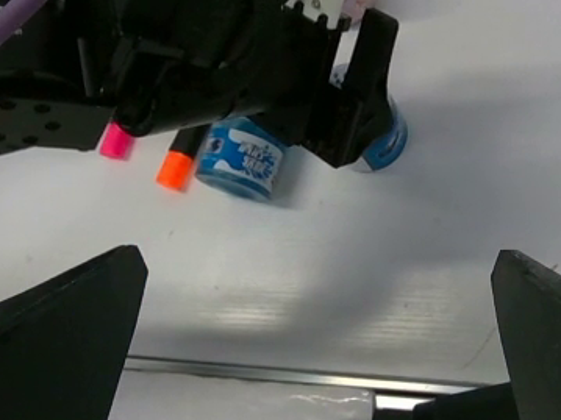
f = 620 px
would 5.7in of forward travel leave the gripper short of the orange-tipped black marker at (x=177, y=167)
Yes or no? Yes
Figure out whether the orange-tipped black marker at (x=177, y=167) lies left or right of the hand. Left
